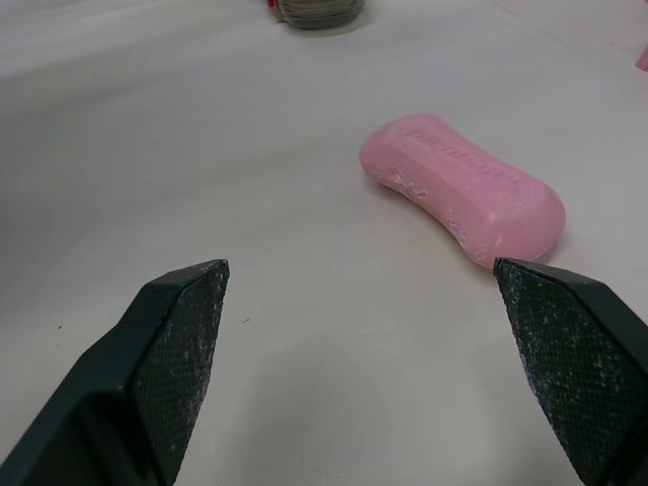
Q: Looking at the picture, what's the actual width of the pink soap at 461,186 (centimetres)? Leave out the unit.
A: 3
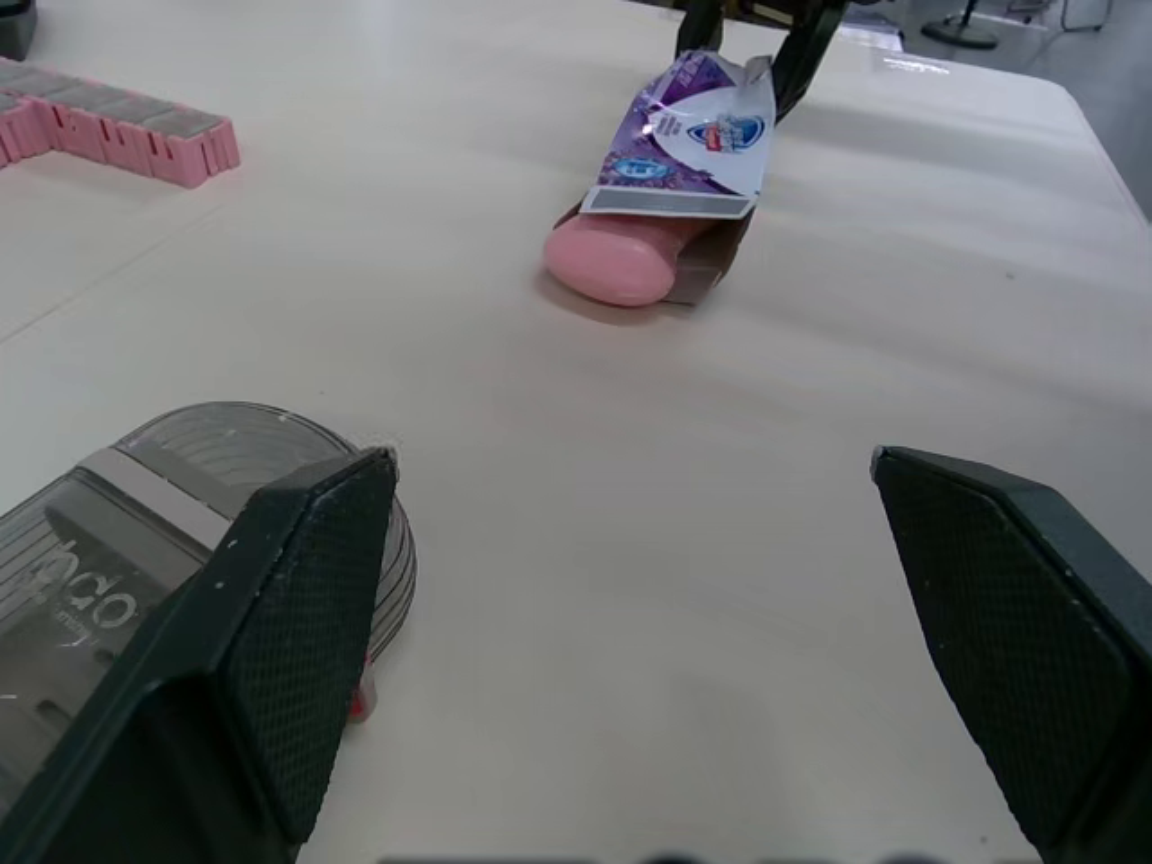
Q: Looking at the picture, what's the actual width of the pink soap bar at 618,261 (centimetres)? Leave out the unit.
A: 3
